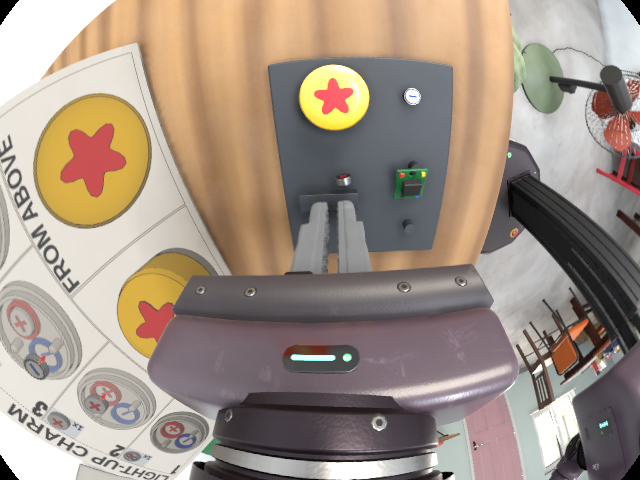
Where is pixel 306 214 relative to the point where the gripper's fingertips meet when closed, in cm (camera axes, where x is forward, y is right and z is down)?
(2.5, -2.0, -0.2)

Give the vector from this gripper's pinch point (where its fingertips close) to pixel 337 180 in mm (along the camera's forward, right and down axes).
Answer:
(-3, 3, -24)

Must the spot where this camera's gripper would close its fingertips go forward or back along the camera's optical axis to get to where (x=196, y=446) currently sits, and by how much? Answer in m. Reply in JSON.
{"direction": "forward", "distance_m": 0.028}

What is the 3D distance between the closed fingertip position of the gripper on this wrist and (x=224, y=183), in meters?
0.096

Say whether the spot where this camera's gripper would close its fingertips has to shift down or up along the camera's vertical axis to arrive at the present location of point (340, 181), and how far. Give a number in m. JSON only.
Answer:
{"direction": "up", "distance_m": 0.023}

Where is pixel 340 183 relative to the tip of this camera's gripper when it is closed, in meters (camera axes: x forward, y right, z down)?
(-0.003, 0.005, -0.021)

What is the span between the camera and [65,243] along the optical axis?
9.4 cm

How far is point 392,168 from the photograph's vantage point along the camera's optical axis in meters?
0.161

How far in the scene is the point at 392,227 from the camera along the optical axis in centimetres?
19.0

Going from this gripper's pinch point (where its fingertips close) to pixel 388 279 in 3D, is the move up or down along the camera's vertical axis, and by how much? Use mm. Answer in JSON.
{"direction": "down", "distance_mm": 31}

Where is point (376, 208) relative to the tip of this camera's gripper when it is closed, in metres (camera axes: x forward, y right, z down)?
(0.018, 0.036, -0.007)

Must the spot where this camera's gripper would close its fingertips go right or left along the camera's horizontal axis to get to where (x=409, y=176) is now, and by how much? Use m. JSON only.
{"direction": "right", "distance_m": 0.054}

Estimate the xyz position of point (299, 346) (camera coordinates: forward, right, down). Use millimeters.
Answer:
(55, -5, 27)

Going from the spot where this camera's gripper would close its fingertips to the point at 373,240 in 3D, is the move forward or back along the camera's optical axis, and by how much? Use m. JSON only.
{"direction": "forward", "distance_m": 0.035}

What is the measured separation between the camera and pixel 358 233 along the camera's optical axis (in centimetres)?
12.0

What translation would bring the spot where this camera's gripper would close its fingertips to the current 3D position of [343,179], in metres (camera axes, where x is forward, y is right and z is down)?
(-0.006, 0.007, -0.024)

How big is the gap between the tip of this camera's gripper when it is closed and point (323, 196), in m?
0.016
